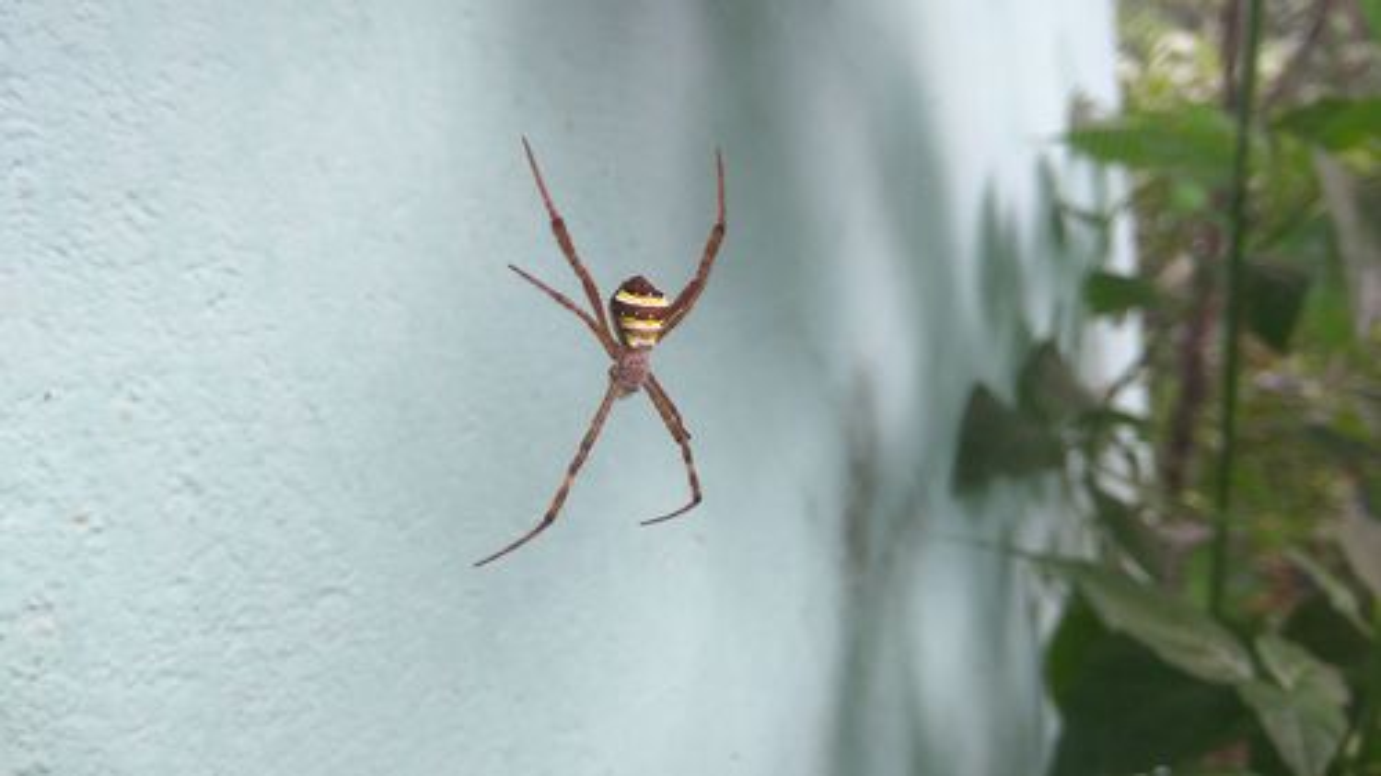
[INFO] the green leaf at (1161, 622) distance from lens: 0.485m
